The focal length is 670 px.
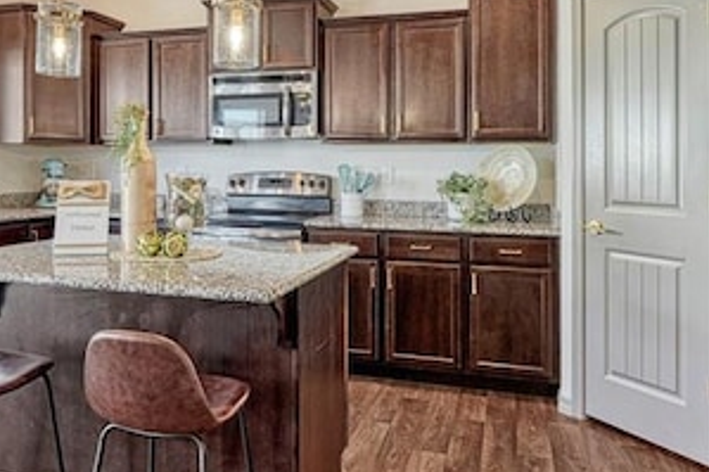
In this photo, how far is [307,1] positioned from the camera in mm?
4413

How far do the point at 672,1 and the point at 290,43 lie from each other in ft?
7.74

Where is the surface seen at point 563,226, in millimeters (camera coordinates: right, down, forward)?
(1107, -70, 3708)

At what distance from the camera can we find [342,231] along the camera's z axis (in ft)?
13.7

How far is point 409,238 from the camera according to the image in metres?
4.08

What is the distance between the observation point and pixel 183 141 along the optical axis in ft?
16.1

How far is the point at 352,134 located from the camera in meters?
4.49

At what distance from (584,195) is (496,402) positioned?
126 cm

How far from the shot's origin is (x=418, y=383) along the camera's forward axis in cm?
420

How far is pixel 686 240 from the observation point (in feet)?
10.2

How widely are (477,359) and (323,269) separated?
2.04 metres

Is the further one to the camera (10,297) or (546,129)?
(546,129)

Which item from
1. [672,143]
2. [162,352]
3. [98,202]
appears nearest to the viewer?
[162,352]

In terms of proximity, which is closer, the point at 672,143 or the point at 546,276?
the point at 672,143

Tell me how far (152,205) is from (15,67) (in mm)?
2962

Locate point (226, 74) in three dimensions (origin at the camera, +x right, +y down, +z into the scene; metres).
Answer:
(-0.95, -1.19, 4.72)

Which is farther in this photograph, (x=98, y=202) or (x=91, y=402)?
(x=98, y=202)

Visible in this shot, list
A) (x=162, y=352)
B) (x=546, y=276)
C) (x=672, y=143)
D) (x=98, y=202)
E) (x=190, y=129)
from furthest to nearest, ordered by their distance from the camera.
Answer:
(x=190, y=129)
(x=546, y=276)
(x=672, y=143)
(x=98, y=202)
(x=162, y=352)

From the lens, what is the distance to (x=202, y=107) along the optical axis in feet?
15.6

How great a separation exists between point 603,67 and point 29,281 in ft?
9.34

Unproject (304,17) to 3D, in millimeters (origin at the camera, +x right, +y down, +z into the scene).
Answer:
(-354, -1506, 4427)

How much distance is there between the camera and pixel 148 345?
5.69 feet

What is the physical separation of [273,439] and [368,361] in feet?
6.61
